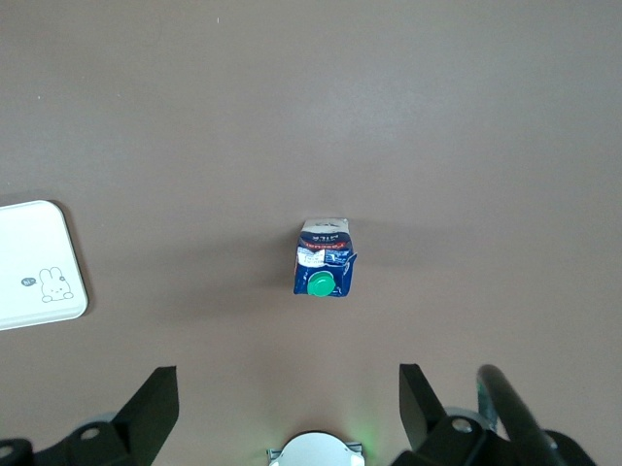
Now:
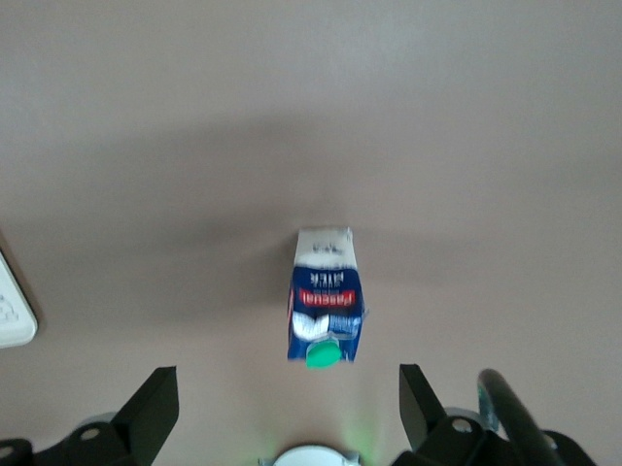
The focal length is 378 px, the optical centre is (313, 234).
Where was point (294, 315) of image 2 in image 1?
[299, 251]
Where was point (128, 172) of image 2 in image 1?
[175, 173]
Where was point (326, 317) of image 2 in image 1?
[322, 250]
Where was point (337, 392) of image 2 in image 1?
[339, 376]
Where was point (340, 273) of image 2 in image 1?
[335, 235]
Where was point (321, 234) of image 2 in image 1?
[322, 219]
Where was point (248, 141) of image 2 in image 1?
[267, 149]
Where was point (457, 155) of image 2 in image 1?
[427, 159]
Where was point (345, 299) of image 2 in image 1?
[338, 246]
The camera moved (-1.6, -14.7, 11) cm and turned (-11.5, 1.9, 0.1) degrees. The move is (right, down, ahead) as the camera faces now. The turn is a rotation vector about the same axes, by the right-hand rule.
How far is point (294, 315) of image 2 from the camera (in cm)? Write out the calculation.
Same point in image 1: (299, 251)
Lens distortion: small
Corrected for the turn = (299, 251) rotated by (11.5, -1.9, -0.1) degrees = (286, 175)
Shift in y = 175 − 315 = -140 px
Pixels from centre = 175 − 234 = -59 px
Depth = (focal length × move down − pixels from centre × move ahead) / shift = (378 × (-14.7) − (-59) × 11) / (-140) = (-5556.6 − (-649)) / (-140) = -4907.6 / (-140) = 35.1 cm
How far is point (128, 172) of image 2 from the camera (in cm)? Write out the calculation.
Same point in image 1: (175, 173)
Lens distortion: small
Corrected for the turn = (175, 173) rotated by (11.5, -1.9, -0.1) degrees = (152, 90)
Shift in y = 90 − 172 = -82 px
Pixels from centre = 90 − 234 = -144 px
Depth = (focal length × move down − pixels from centre × move ahead) / shift = (378 × (-14.7) − (-144) × 11) / (-82) = (-5556.6 − (-1584)) / (-82) = -3972.6 / (-82) = 48.4 cm
